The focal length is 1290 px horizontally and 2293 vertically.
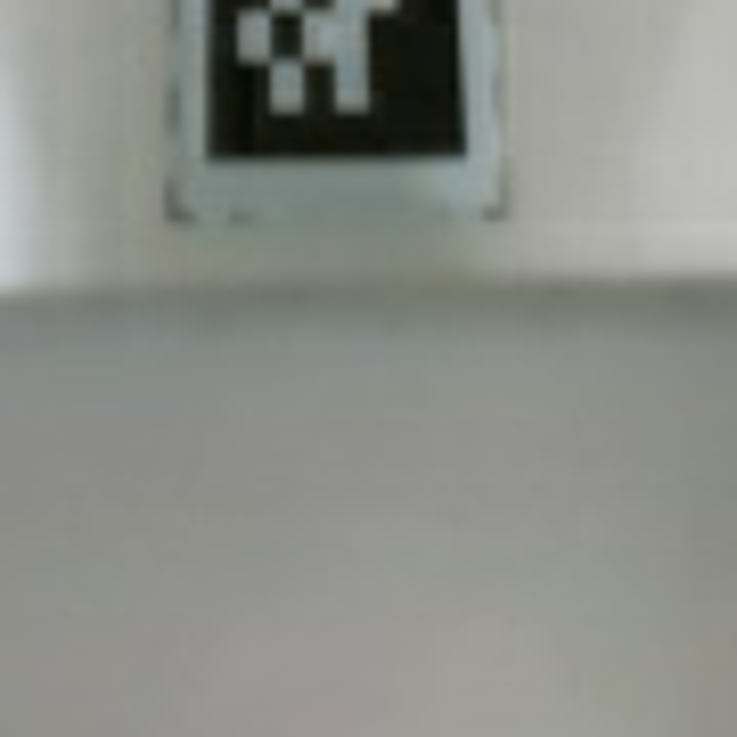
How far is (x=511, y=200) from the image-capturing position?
4.37 inches

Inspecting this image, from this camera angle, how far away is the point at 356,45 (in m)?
0.108

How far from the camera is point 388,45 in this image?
0.108 m

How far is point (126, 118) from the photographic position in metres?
0.108

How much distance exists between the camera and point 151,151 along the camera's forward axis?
108 millimetres

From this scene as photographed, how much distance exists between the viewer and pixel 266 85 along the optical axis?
0.107 m

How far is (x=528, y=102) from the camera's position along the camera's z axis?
0.111 m

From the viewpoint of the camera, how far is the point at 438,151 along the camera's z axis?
109 millimetres

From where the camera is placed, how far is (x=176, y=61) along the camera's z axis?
107 millimetres
